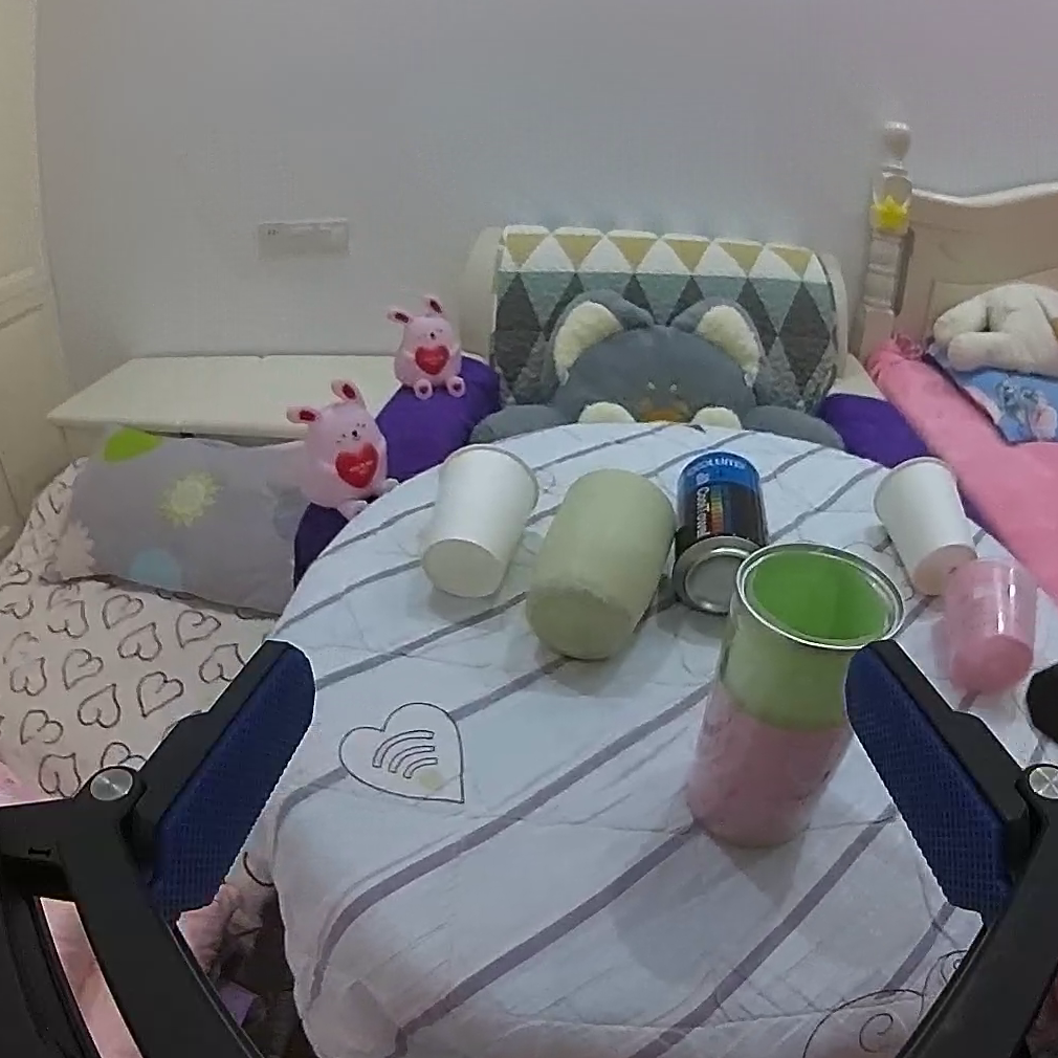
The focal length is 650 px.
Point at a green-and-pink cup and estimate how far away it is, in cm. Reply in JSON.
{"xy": [785, 693], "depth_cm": 21.1}
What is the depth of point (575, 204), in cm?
125.8
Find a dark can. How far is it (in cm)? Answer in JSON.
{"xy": [717, 529], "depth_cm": 38.3}
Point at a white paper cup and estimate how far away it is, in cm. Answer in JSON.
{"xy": [479, 532], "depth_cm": 38.6}
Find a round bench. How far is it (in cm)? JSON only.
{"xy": [484, 869], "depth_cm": 23.8}
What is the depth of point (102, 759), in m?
0.645
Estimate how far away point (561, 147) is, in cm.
119.9
